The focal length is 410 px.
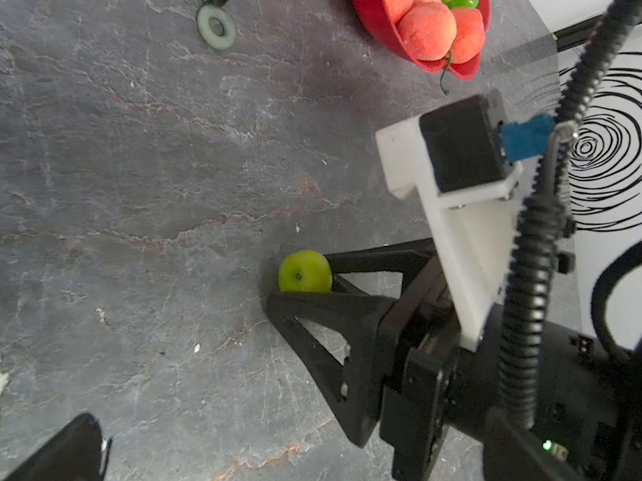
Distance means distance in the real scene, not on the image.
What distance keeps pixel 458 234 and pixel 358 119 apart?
175 mm

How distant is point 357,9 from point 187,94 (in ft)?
0.538

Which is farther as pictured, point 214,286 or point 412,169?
point 214,286

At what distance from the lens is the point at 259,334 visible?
23.8 centimetres

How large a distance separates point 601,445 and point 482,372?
4.3cm

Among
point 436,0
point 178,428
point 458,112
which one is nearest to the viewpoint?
point 458,112

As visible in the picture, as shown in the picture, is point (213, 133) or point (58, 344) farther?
point (213, 133)

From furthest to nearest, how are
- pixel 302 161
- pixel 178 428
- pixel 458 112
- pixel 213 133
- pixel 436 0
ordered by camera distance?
1. pixel 436 0
2. pixel 302 161
3. pixel 213 133
4. pixel 178 428
5. pixel 458 112

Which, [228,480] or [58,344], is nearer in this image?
[58,344]

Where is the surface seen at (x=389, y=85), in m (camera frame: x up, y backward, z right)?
(0.129, -0.355, 0.059)

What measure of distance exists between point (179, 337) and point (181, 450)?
4.8cm

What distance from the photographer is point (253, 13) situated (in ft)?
0.808

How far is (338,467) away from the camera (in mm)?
277

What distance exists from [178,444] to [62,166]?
5.13 inches

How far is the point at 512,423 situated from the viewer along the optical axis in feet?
0.301

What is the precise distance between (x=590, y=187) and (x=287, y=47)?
721mm

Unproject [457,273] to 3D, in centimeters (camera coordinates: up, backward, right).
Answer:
(-1.1, -16.9, 5.3)

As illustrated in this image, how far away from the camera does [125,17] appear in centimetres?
18.7

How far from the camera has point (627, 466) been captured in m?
0.157

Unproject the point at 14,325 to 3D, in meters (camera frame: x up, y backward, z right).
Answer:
(-0.030, -0.154, -0.118)

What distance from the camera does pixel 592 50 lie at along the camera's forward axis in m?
0.098

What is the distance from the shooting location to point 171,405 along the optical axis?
198mm

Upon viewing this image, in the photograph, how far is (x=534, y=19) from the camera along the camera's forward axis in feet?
2.273
